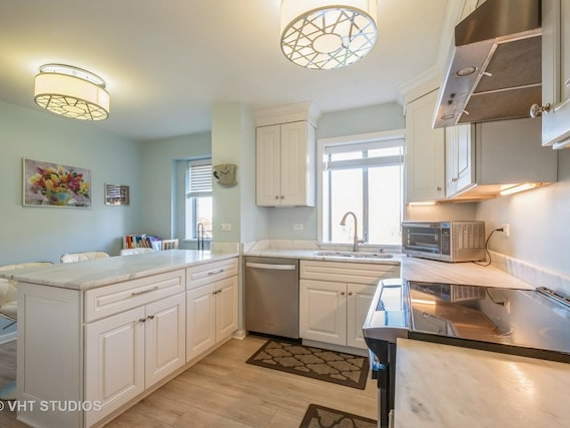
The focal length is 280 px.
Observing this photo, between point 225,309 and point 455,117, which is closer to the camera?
point 455,117

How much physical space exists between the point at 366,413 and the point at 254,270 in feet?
5.13

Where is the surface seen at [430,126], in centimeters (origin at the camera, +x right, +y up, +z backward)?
(123, 74, -239)

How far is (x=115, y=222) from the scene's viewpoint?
3986mm

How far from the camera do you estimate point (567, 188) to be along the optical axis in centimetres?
126

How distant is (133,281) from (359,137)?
2593mm

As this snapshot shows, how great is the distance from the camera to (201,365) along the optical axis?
94.0 inches

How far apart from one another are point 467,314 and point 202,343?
209 centimetres

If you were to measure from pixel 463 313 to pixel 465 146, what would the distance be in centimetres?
106

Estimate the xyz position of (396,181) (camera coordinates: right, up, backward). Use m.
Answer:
(1.23, 0.35, -3.10)

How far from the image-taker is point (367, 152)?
3204 millimetres

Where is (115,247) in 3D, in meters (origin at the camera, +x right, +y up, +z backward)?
(-2.45, -0.48, -3.97)

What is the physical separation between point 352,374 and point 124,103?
3.43 meters

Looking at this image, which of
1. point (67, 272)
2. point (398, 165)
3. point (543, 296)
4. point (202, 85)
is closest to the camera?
point (543, 296)

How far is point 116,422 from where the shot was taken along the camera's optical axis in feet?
5.58

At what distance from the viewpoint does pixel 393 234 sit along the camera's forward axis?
3.11m

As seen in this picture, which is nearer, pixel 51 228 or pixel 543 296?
pixel 543 296

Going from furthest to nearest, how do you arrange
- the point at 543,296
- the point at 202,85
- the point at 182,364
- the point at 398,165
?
1. the point at 398,165
2. the point at 202,85
3. the point at 182,364
4. the point at 543,296

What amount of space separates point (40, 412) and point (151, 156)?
349 centimetres

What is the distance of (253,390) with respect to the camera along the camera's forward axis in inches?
80.5

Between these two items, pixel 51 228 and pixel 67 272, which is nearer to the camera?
pixel 67 272

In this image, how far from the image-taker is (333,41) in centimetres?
154

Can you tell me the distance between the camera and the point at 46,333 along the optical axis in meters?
1.59
